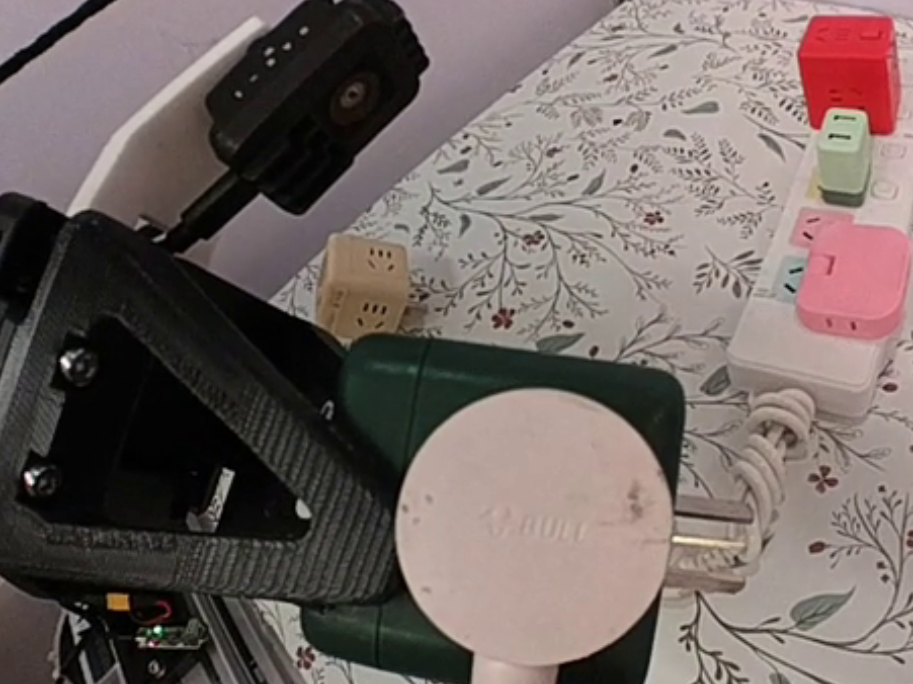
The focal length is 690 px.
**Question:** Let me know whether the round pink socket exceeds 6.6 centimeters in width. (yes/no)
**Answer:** no

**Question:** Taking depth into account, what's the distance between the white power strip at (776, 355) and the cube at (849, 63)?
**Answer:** 19.6 centimeters

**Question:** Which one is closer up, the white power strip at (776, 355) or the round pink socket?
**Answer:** the round pink socket

